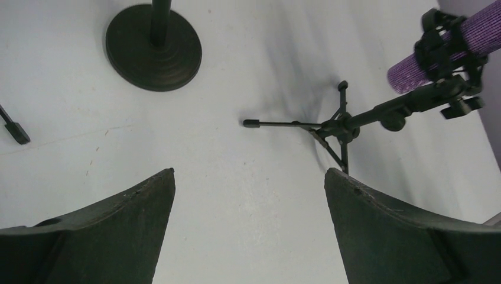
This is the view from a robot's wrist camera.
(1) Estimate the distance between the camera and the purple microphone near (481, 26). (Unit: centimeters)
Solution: The depth of the purple microphone near (481, 26) is 22 cm.
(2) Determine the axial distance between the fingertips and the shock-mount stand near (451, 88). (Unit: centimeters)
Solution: Measured along the approach axis, the fingertips are short of the shock-mount stand near (451, 88) by 9 cm.
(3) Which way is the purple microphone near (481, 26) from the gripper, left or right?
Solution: For alignment with the purple microphone near (481, 26), the direction of travel is right.
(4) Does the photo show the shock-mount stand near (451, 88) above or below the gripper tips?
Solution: The shock-mount stand near (451, 88) appears above the gripper tips in the photo.
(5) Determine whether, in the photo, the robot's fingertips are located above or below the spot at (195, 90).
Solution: In the photo, the robot's fingertips are below the spot at (195, 90).
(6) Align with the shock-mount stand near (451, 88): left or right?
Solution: The lateral correction needed for the shock-mount stand near (451, 88) is to the right.
